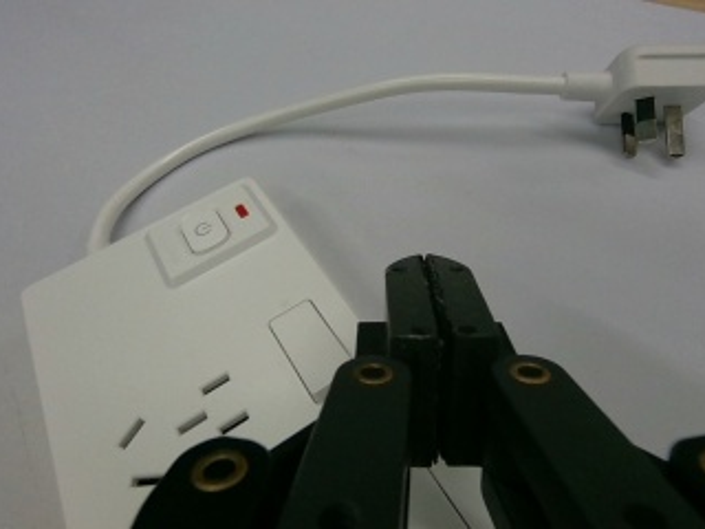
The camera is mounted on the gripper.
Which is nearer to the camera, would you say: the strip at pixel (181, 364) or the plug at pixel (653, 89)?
the strip
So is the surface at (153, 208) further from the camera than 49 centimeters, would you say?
no
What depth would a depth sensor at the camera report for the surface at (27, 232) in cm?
21.2 centimeters
